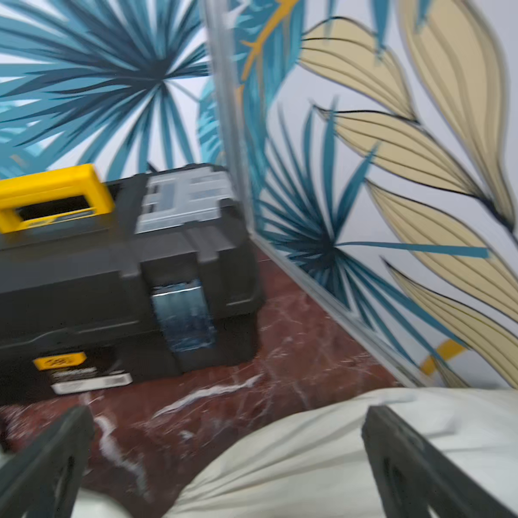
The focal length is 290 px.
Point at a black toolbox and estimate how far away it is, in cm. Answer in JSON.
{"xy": [52, 278], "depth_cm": 26.5}
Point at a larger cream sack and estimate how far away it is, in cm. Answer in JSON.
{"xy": [312, 449], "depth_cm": 21.0}
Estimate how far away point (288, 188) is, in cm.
49.6
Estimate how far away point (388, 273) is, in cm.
36.2
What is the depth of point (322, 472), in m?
0.19
